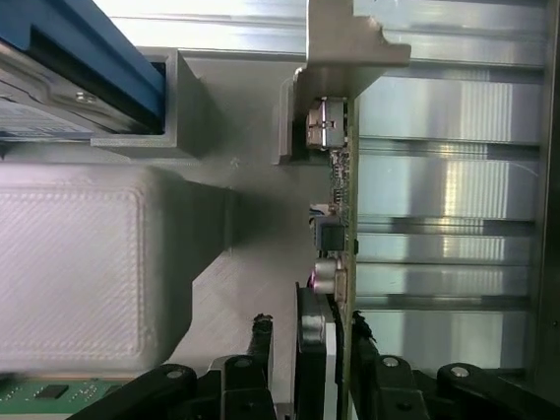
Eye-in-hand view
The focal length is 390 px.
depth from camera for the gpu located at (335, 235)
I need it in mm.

In camera coordinates, the gpu located at (335, 235) has a depth of 119 millimetres.

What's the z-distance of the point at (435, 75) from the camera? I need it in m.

The distance from the camera to the point at (435, 75) is 0.193 metres.

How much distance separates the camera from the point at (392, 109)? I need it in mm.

In this image, the depth of the point at (392, 109) is roughly 194 millimetres.

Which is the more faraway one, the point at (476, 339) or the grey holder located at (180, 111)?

As for the point at (476, 339) and the grey holder located at (180, 111), the farther away is the point at (476, 339).

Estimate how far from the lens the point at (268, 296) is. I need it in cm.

Measured from the camera, the point at (268, 296) is 19.3 centimetres away.

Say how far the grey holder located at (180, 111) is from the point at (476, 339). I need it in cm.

The point at (476, 339) lies at a distance from the grey holder located at (180, 111) of about 18.3 centimetres.

